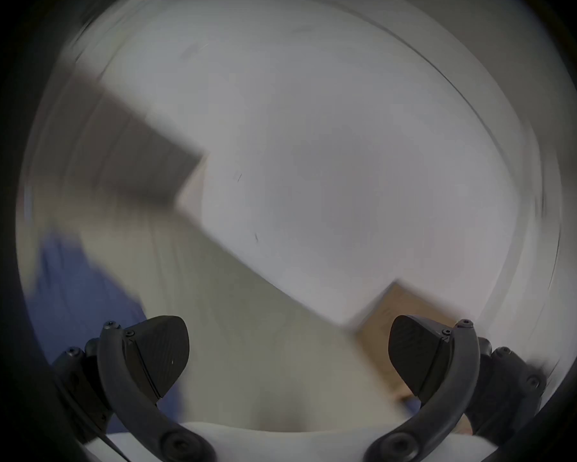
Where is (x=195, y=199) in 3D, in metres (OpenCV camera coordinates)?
(-0.622, -0.209, 1.108)

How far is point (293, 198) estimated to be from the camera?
42.99 inches

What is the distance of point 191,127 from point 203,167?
37.7 cm

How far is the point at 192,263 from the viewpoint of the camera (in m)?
0.688

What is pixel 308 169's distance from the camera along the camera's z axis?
1080 millimetres

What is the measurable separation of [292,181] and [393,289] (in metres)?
1.004

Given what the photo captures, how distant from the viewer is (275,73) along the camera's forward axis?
1.044 m

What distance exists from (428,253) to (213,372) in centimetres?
143.7

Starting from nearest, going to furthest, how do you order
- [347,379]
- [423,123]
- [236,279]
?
1. [347,379]
2. [236,279]
3. [423,123]

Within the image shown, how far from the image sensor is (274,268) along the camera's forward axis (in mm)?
1113

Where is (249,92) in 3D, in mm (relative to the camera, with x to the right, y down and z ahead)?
(-291, -1013, 1059)

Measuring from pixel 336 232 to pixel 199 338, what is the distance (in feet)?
3.033

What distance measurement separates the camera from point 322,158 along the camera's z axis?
1073 millimetres

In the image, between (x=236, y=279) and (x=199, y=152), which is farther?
(x=199, y=152)

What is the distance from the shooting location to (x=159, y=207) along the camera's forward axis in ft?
2.834

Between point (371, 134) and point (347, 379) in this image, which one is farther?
point (371, 134)

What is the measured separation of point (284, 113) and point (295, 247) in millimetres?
892

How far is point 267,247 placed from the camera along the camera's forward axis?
1110 millimetres

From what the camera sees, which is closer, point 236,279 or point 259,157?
point 236,279

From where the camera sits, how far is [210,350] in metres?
0.368

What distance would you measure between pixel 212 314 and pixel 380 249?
1.034m

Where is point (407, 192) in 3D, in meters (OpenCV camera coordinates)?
(0.821, -0.261, 1.065)

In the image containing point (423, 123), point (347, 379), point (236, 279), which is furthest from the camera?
point (423, 123)
